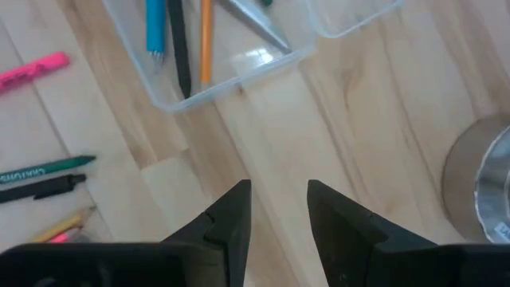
Panning which way, left or right, would bring the pink pen at pixel (43, 66) through the centre of the view before it exits? left
After turning the image 90 degrees counterclockwise, is the orange pencil at pixel (205, 53) above or below the pink pen at pixel (43, 66)? above
If you cut out the orange pencil at pixel (205, 53) and the green pen at pixel (29, 172) and pasted them in a row keeping their left-to-right order, which would be leftmost, the orange pencil at pixel (205, 53) or the green pen at pixel (29, 172)? the green pen
After exchanging the two side halves of this picture, would the right half contain the black pen at pixel (46, 188)? yes
